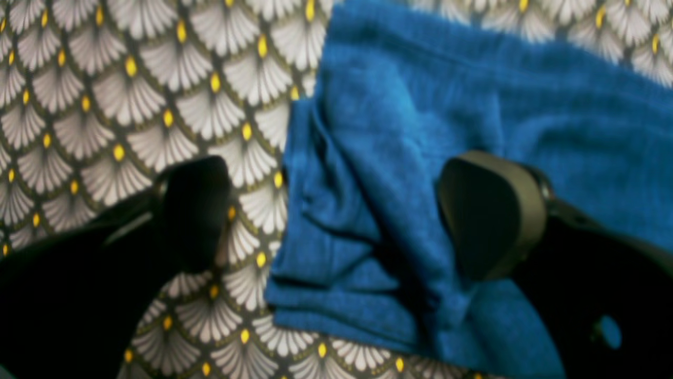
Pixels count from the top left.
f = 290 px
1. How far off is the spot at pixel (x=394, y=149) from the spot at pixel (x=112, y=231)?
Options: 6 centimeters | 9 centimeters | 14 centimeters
9 centimeters
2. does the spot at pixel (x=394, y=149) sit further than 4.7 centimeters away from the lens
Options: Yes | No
Yes
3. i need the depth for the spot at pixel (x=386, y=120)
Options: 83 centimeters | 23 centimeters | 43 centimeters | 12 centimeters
12 centimeters
